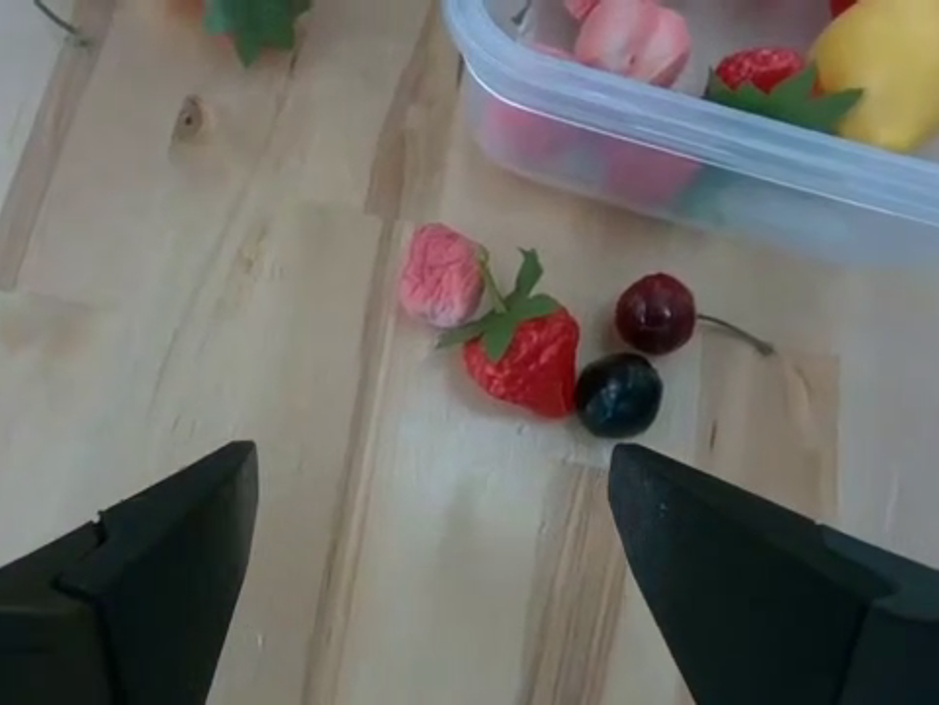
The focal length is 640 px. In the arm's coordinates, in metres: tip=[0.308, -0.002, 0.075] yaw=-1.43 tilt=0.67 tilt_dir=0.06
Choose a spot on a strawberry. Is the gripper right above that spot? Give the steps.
Strawberry: at (533, 357)
Going straight down, the gripper lands at: (400, 507)
Error right in the picture: about 0.032 m
Error up in the picture: about 0.035 m
Picture right, in the arm's axes = (cos(yaw), sin(yaw)) = (cos(-1.43), sin(-1.43)) = (0.140, -0.990)
Picture up, in the arm's axes = (-sin(yaw), cos(yaw)) = (0.990, 0.140)
Move = error right * picture right + error up * picture up = 0.032 * (0.140, -0.990) + 0.035 * (0.990, 0.140) = (0.039, -0.027) m
Target = tip + move = (0.308, -0.002) + (0.039, -0.027) = (0.347, -0.029) m
Length of the move = sqrt(0.039^2 + (-0.027)^2) = 0.047 m
Lined up (within 0.02 m)? 0.047 >= 0.02, so no
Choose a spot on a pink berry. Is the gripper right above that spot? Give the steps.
Pink berry: at (437, 275)
Going straight down, the gripper lands at: (400, 507)
Error right in the picture: about 0.010 m
Error up in the picture: about 0.060 m
Picture right, in the arm's axes = (cos(yaw), sin(yaw)) = (cos(-1.43), sin(-1.43)) = (0.140, -0.990)
Picture up, in the arm's axes = (-sin(yaw), cos(yaw)) = (0.990, 0.140)
Move = error right * picture right + error up * picture up = 0.010 * (0.140, -0.990) + 0.060 * (0.990, 0.140) = (0.061, -0.001) m
Target = tip + move = (0.308, -0.002) + (0.061, -0.001) = (0.369, -0.003) m
Length of the move = sqrt(0.061^2 + (-0.001)^2) = 0.061 m
Lined up (within 0.02 m)? 0.061 >= 0.02, so no
